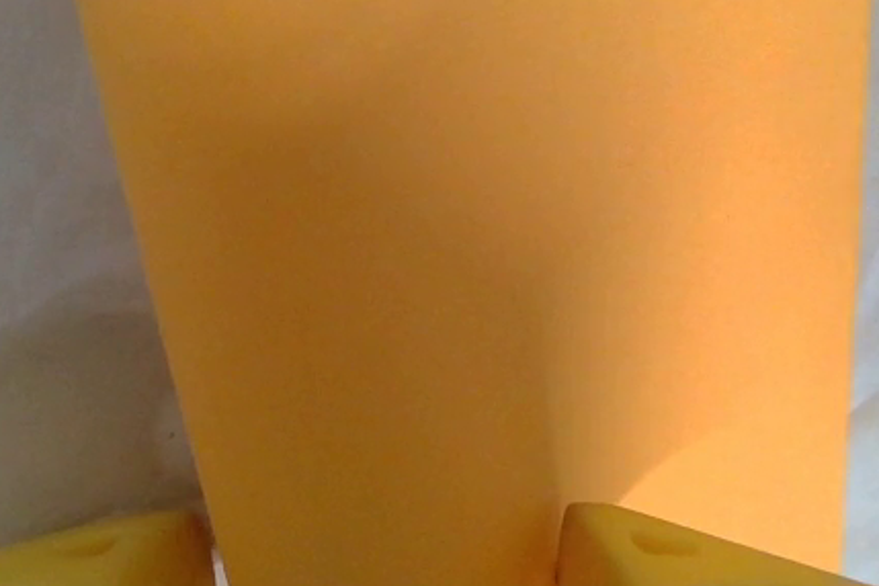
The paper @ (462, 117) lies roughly 5.0 cm from the fingertips.
